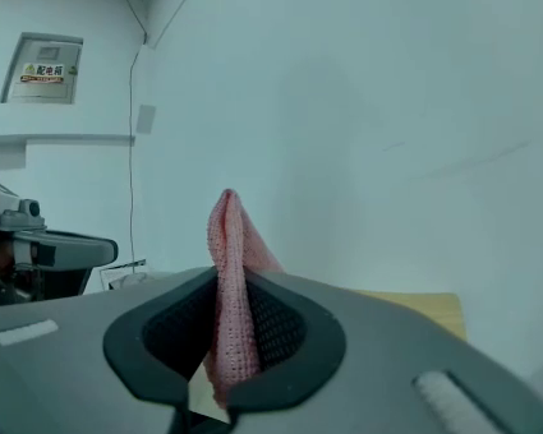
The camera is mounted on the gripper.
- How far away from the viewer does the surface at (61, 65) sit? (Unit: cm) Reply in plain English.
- Depth: 48.4 centimeters.
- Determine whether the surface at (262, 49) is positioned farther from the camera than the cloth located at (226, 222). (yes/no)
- Yes.
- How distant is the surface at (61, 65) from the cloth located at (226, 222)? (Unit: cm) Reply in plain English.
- Approximately 154.7 centimeters.
